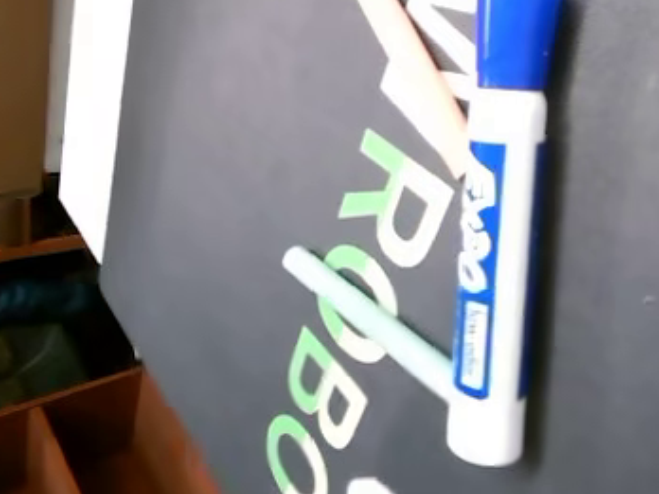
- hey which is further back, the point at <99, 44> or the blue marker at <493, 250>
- the point at <99, 44>
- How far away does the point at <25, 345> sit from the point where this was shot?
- approx. 187.7 centimetres
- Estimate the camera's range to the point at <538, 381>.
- approx. 17.4 centimetres
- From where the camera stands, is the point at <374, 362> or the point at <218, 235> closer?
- the point at <374, 362>
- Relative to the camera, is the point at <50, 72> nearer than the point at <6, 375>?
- yep
